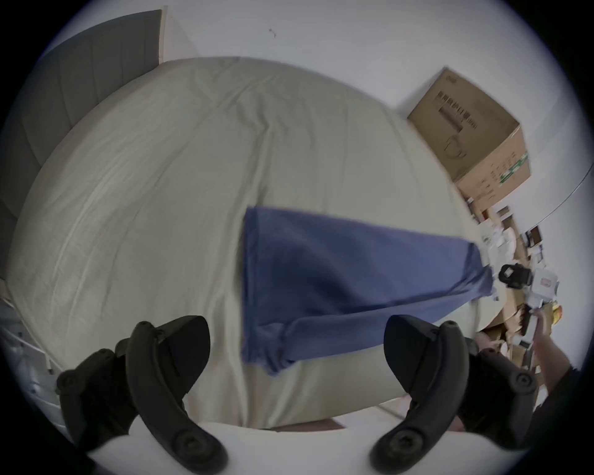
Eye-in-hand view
Question: Estimate how far the spot at pixel x=437, y=222 lies from the spot at pixel x=239, y=258 in the physical scene. Round it. Tell me briefly.
Answer: I'd say 43cm.

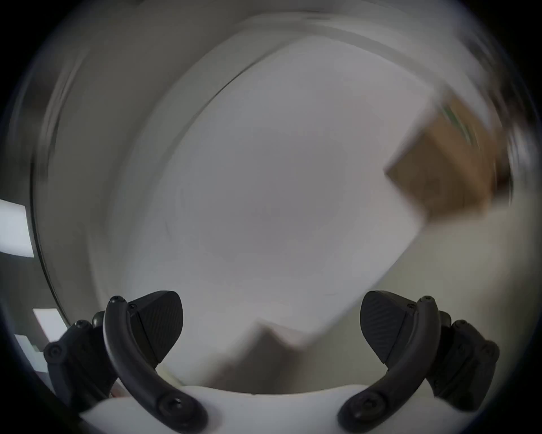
Question: Estimate how far the spot at pixel x=305, y=149 lies from the spot at pixel x=403, y=258 in the physical scene. Round it. Tell me briefly.
Answer: I'd say 110cm.

